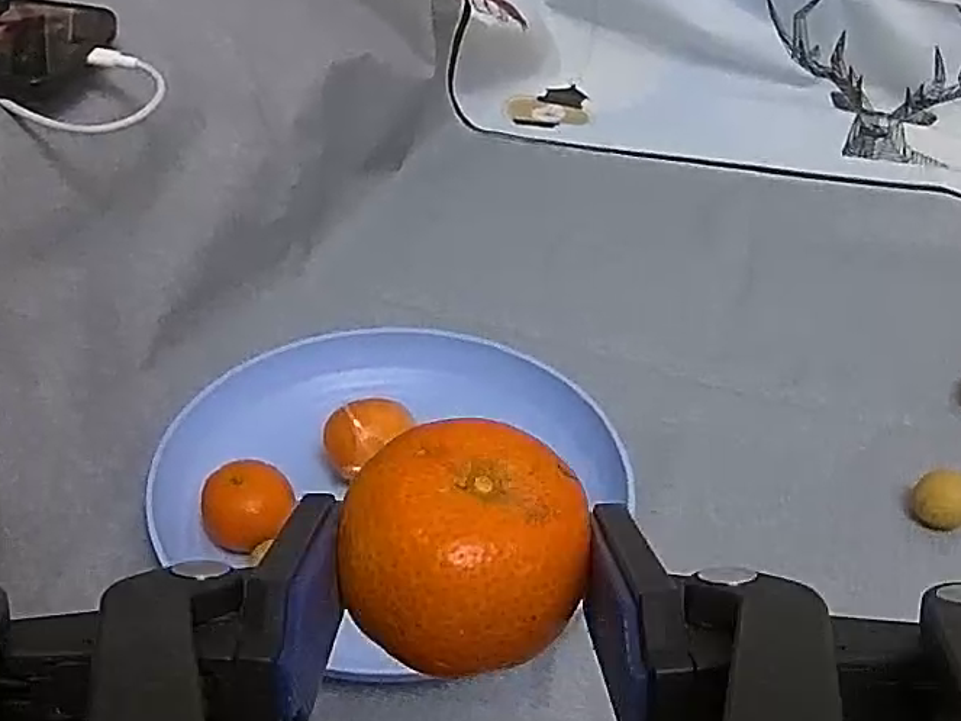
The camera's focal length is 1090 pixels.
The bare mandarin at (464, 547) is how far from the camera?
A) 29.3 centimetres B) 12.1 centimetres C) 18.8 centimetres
B) 12.1 centimetres
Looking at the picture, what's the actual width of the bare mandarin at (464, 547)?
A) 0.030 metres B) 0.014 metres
A) 0.030 metres
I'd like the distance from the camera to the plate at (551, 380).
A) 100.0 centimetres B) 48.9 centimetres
B) 48.9 centimetres
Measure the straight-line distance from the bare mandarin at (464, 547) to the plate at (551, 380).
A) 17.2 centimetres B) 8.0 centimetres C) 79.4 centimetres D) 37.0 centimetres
D) 37.0 centimetres
